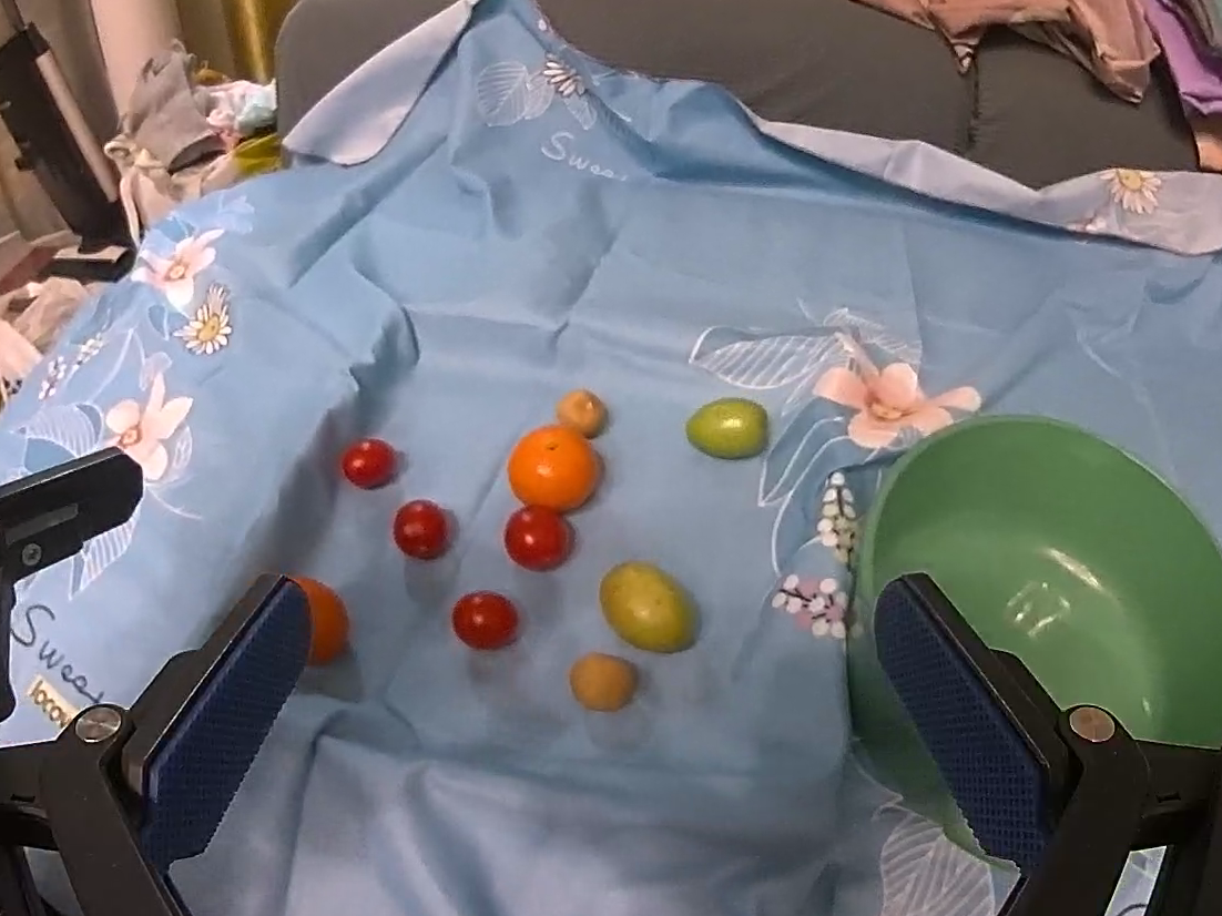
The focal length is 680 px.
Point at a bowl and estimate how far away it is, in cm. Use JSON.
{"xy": [1059, 599], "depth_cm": 28.6}
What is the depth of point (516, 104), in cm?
63.0
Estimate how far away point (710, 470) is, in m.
0.375
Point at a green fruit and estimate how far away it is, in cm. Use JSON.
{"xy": [650, 604], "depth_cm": 28.2}
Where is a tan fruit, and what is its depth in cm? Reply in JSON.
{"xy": [604, 680], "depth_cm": 26.3}
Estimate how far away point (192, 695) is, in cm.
7.1
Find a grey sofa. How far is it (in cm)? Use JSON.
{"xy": [822, 32], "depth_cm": 57.8}
